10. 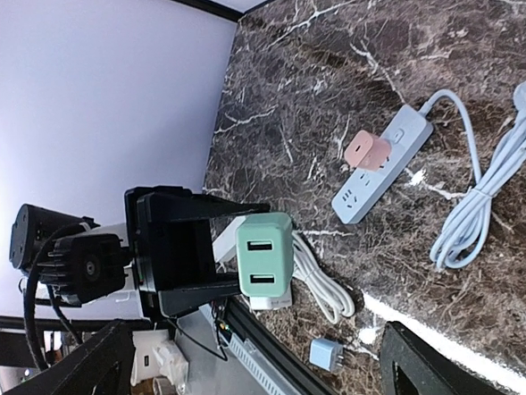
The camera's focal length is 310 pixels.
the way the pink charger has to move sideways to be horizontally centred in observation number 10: left.
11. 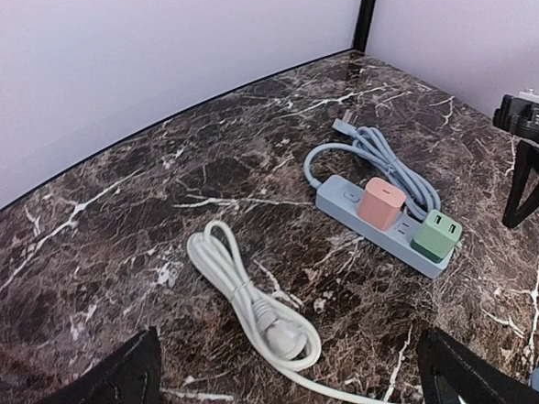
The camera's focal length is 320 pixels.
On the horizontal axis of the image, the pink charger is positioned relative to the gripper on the right.
